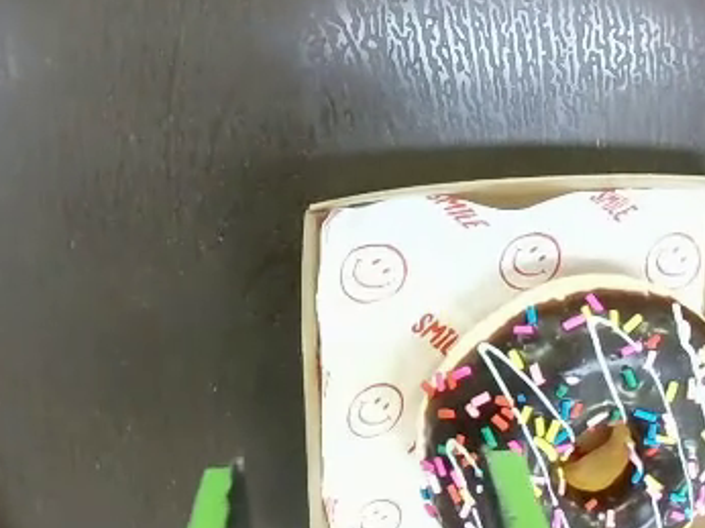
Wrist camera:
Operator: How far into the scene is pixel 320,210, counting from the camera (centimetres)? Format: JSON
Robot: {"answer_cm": 17}
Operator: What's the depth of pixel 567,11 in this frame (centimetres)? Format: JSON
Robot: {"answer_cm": 18}
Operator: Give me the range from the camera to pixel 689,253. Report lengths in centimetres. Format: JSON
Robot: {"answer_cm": 19}
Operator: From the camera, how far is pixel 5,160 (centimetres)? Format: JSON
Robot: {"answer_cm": 19}
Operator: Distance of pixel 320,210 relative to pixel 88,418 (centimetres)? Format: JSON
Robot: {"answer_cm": 11}
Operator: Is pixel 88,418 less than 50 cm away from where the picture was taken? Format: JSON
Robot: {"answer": true}
